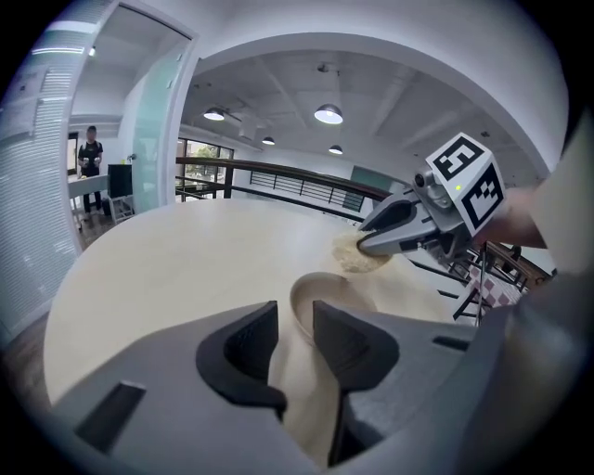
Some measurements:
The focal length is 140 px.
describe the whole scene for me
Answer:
A fisheye view over a pale round table, with dark-tipped gripper jaws in the foreground and a second gripper with black-and-white markers reaching in from the right. There's a beige rounded object and a pale, rough-looking item on the table. Behind it are a railing, hanging ceiling lamps, and a person standing in a room on the left.
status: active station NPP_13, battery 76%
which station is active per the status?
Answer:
The active station is NPP_13.
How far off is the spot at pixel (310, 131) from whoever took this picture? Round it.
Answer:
13 ft
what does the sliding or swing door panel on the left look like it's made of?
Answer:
Frosted or tinted glass
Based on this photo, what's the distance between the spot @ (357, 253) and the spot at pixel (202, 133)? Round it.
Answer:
14 ft
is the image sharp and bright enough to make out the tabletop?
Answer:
Yes, it's bright enough and the tabletop is easy to make out, though the fisheye lens bends the view and darkens the corners.
